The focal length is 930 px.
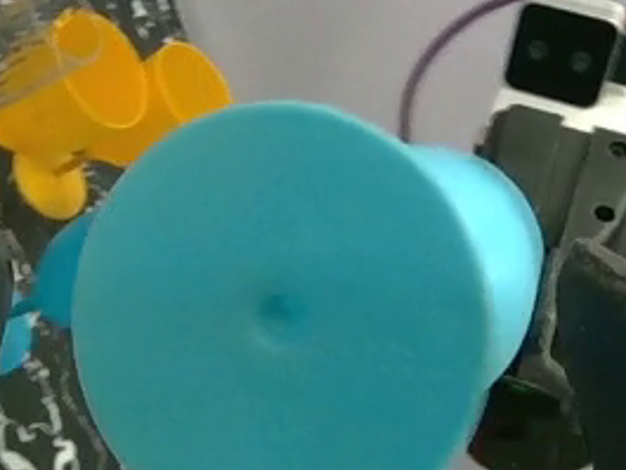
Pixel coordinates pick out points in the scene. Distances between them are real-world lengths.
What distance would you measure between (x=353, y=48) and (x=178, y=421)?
0.861 meters

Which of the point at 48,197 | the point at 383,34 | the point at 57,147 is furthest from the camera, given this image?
the point at 383,34

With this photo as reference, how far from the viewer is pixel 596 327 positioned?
130 mm

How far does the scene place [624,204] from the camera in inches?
13.25

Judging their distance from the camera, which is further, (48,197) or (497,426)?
(48,197)

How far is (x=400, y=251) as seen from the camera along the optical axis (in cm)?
14.3

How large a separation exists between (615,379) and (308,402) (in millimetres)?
46

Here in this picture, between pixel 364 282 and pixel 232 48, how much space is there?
936 millimetres

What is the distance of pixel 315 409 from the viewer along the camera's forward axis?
14.5cm

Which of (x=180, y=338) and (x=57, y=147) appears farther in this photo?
(x=57, y=147)

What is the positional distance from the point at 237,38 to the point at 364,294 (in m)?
0.935

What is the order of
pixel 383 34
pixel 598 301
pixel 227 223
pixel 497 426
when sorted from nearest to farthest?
pixel 598 301, pixel 227 223, pixel 497 426, pixel 383 34

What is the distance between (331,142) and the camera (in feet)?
0.479

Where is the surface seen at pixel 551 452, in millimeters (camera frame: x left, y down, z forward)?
(-112, 101, 453)

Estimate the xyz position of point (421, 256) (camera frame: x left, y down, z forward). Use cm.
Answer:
(-1.6, 0.3, 14.2)

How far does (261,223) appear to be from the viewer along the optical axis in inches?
5.82

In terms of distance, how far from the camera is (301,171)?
0.147m

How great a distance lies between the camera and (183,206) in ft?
0.488

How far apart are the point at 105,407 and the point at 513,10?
2.651 ft

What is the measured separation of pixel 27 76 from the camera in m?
0.551

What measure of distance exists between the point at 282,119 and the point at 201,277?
1.11 inches

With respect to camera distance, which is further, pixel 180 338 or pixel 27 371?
pixel 27 371

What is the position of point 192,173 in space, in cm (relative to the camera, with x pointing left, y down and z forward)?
(1.9, -1.0, 14.8)
